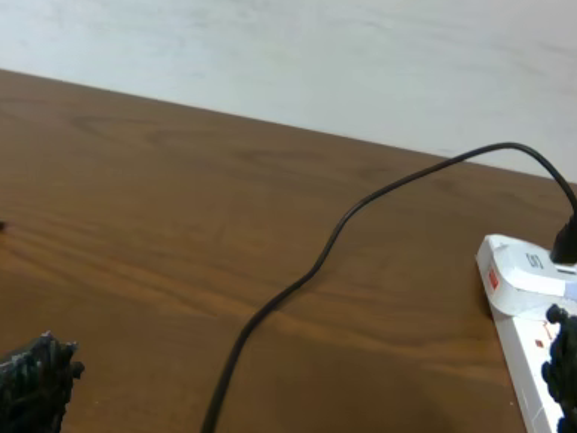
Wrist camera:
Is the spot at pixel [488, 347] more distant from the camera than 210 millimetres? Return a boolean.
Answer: True
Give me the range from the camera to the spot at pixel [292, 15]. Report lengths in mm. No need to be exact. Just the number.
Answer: 550
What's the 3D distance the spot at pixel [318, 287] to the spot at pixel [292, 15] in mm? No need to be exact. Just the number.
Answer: 339
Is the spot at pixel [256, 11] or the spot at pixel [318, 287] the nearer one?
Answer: spot at pixel [318, 287]
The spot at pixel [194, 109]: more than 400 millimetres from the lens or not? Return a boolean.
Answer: True
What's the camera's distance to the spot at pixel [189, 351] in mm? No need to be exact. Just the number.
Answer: 305
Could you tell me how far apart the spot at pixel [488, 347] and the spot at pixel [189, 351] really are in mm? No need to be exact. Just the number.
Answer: 204
